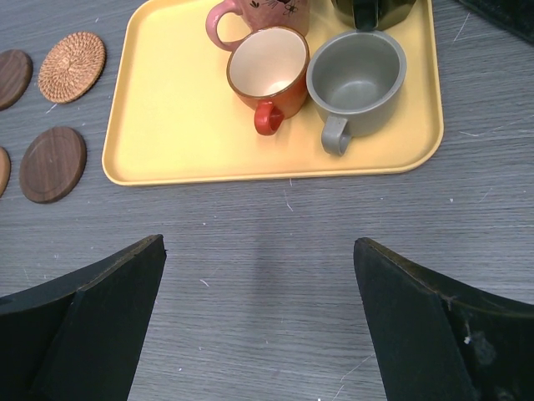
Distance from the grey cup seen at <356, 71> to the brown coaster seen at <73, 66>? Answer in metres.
about 0.335m
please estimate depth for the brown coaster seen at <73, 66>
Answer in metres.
about 0.390m
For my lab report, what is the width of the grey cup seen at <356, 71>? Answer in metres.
about 0.060m
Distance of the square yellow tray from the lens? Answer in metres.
about 0.322m
